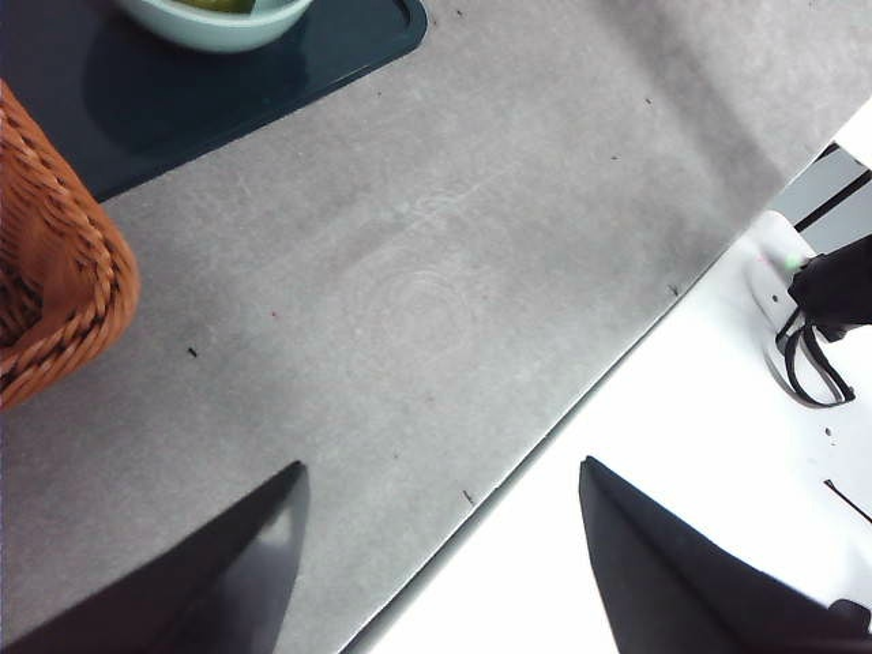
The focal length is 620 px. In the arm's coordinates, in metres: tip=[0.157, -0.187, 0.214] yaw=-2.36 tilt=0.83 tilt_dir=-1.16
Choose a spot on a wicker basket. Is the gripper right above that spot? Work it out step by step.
Wicker basket: at (68, 265)
Going straight down, the gripper lands at: (298, 545)
Offset right in the picture ≈ -0.106 m
Offset up in the picture ≈ 0.099 m
Picture right, in the arm's axes = (cos(yaw), sin(yaw)) = (cos(-2.36), sin(-2.36)) = (-0.710, -0.704)
Picture up, in the arm's axes = (-sin(yaw), cos(yaw)) = (0.704, -0.710)
Move = offset right × picture right + offset up × picture up = -0.106 × (-0.710, -0.704) + 0.099 × (0.704, -0.710) = (0.145, 0.004) m
New position = tip + move = (0.157, -0.187) + (0.145, 0.004) = (0.302, -0.183) m
Length of the move = √(0.145² + 0.004²) = 0.145 m
Lined up (within 0.02 m)? 0.145 ≥ 0.02, so no
